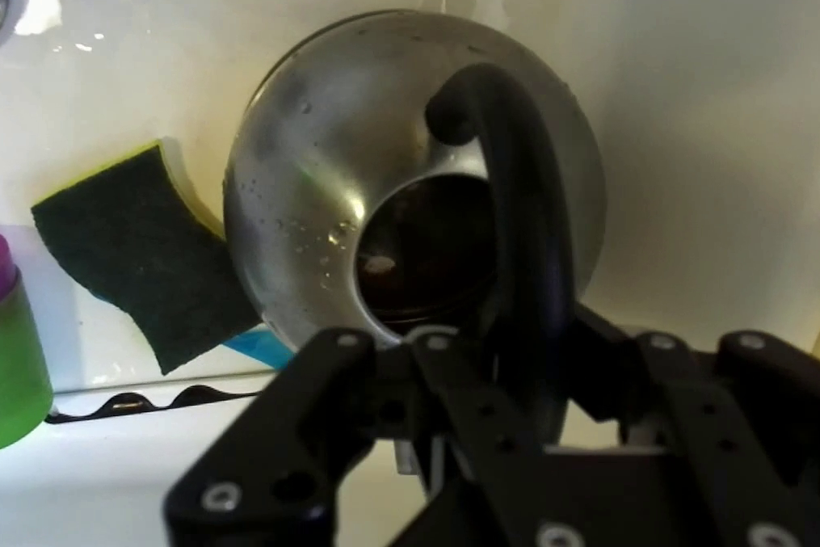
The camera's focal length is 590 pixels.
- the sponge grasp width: 6.6 centimetres
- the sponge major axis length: 11.3 centimetres
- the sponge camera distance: 31.2 centimetres
